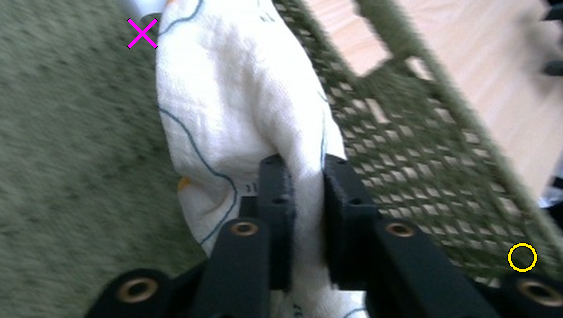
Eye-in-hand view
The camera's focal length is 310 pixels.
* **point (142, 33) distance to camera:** 0.209 meters
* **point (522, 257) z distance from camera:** 0.171 meters
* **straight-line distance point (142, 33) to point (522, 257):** 0.268 meters
